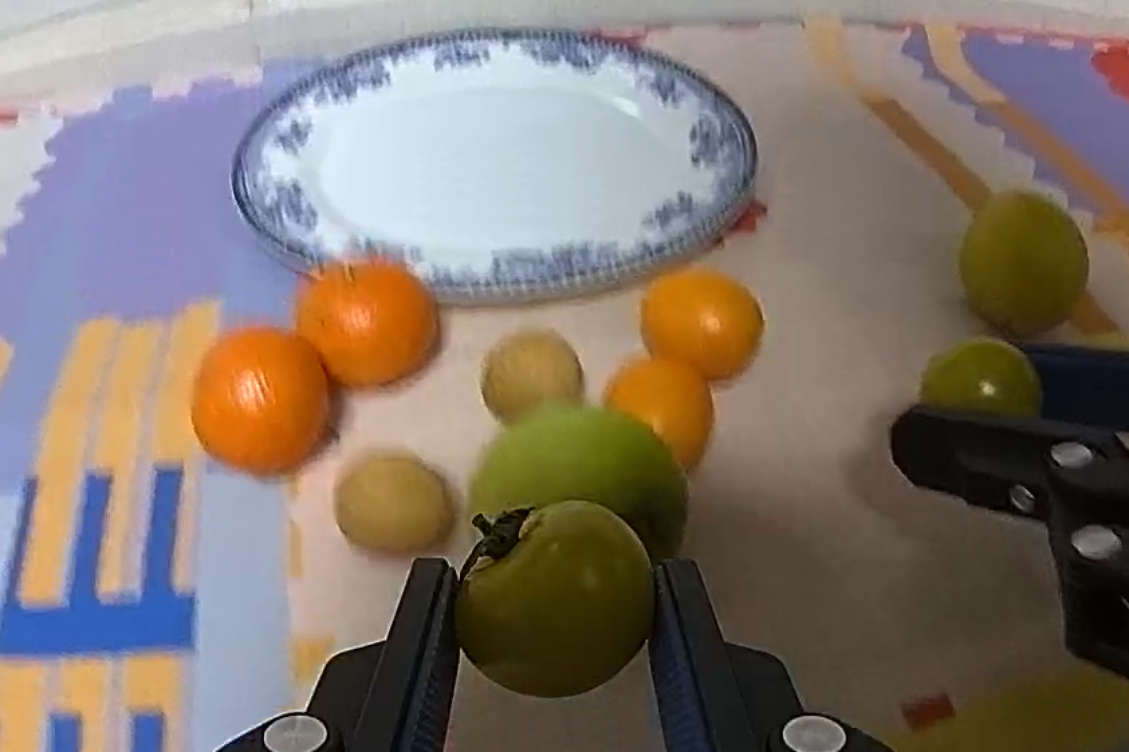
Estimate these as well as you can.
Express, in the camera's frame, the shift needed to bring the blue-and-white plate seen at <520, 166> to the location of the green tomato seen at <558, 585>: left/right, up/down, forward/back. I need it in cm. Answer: Right by 1.4 centimetres, then down by 11.3 centimetres, then back by 22.9 centimetres.
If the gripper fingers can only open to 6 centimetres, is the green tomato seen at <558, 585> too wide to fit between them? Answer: No.
